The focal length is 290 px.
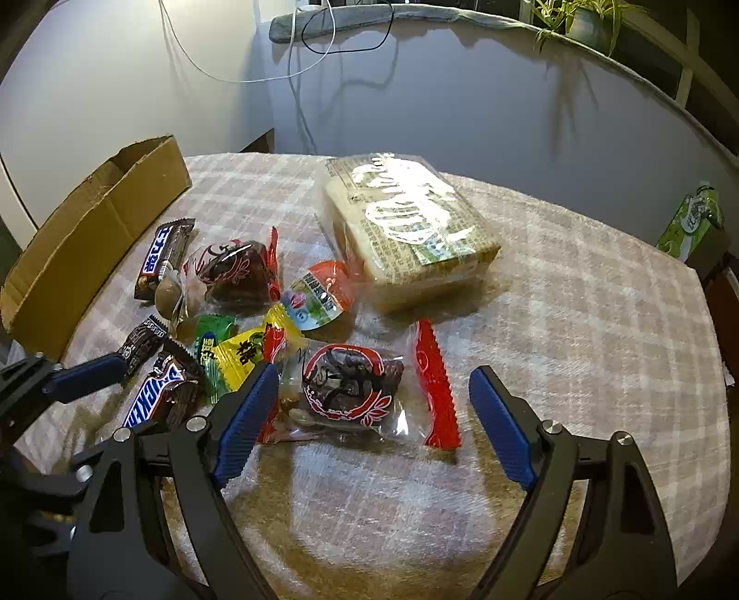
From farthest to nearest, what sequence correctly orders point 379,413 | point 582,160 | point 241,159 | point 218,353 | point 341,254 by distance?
1. point 582,160
2. point 241,159
3. point 341,254
4. point 218,353
5. point 379,413

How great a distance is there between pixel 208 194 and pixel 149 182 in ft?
0.213

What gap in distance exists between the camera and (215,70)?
1.287ft

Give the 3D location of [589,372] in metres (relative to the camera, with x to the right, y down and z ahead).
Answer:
(0.126, 0.047, 0.124)

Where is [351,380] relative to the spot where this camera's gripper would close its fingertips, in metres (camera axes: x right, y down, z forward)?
(-0.008, -0.003, -0.025)

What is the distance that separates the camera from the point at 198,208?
0.733ft

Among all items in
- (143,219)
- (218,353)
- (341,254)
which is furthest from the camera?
(143,219)

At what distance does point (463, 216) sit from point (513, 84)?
0.502 metres

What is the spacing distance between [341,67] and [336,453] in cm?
68.7

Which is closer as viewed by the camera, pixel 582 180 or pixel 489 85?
pixel 489 85

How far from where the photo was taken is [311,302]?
14.0 cm

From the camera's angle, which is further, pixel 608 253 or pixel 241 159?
pixel 241 159

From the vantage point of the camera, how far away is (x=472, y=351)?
13.9 centimetres

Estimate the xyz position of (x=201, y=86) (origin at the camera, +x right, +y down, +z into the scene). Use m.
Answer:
(-0.339, -0.413, 0.383)

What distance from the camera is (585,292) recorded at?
6.20 inches

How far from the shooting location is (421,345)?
117mm

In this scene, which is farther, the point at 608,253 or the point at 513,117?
the point at 513,117

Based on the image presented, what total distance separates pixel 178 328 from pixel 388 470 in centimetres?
14.5

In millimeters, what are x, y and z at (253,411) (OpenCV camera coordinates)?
(-40, 41, 85)

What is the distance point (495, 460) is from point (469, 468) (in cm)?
1.3

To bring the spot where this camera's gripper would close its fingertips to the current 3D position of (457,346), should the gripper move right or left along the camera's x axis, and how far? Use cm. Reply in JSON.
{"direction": "right", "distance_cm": 4.4}

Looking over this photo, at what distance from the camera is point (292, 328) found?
13.5 cm

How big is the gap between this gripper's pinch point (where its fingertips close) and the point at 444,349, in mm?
39

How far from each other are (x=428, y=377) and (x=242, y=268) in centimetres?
10.8

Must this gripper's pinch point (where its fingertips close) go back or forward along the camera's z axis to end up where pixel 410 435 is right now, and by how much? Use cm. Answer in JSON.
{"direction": "back", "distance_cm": 2.6}

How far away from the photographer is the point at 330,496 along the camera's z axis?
9.7 cm

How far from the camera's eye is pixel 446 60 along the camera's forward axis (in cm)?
41.5
